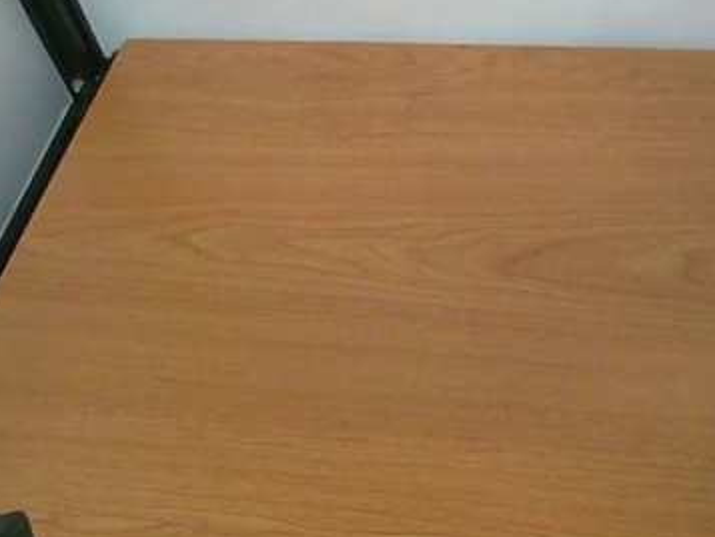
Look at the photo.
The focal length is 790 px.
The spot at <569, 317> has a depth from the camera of 17.1 inches.
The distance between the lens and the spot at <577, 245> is 18.3 inches.
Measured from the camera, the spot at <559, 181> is 19.5 inches away.
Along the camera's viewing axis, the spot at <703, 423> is 15.3 inches out.
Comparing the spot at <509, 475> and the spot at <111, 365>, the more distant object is the spot at <111, 365>.
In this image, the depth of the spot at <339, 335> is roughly 17.5 inches.
